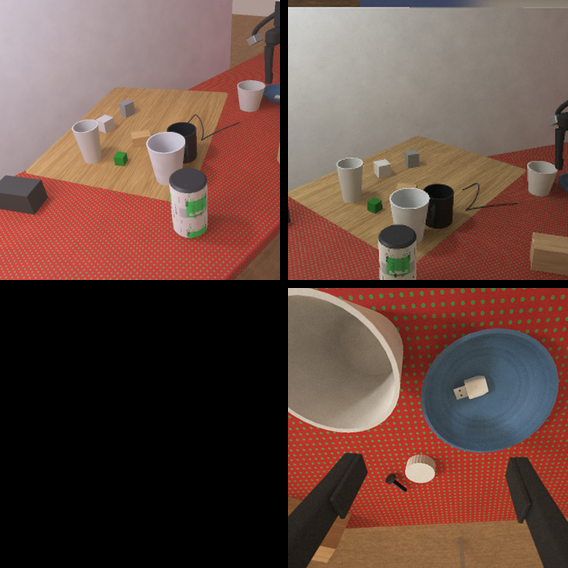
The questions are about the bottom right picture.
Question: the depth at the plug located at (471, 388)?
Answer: 0.172 m, roughly.

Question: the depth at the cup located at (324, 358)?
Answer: 0.157 m, roughly.

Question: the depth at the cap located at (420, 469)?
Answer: 0.240 m, roughly.

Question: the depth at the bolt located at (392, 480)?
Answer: 0.260 m, roughly.

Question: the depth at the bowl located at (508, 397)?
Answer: 0.185 m, roughly.

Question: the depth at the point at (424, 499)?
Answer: 0.302 m, roughly.

